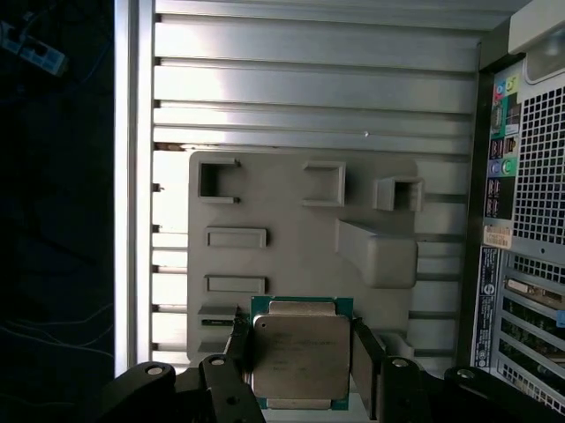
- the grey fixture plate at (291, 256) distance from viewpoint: 0.337 metres
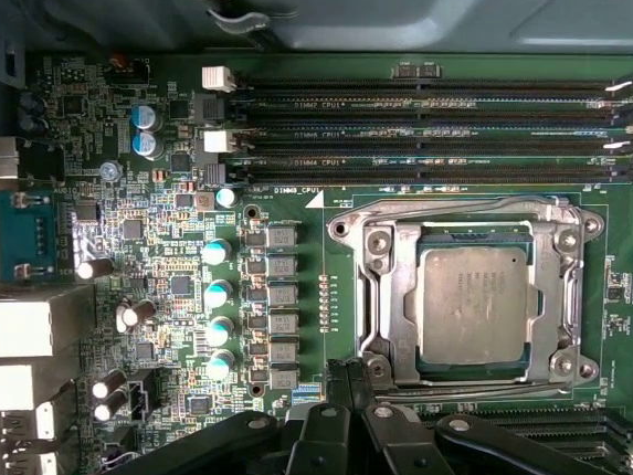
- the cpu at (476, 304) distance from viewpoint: 0.157 metres
